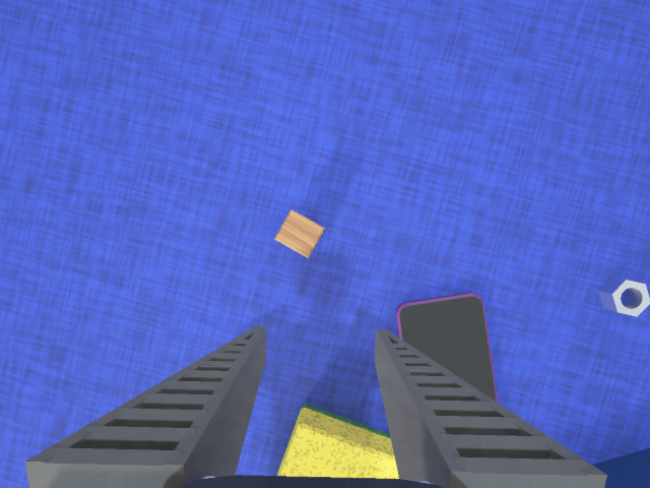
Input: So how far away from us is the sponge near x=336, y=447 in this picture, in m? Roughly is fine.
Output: 0.24 m from the camera.
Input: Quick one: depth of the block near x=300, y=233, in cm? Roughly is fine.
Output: 24 cm, roughly.
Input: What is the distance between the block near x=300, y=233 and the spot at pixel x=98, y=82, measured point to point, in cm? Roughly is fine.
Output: The distance is about 21 cm.
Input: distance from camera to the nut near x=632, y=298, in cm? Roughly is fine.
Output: It's 26 cm away.
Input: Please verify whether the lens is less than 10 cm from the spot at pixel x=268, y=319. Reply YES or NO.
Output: NO
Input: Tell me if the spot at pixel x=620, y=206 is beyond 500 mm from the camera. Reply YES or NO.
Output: NO
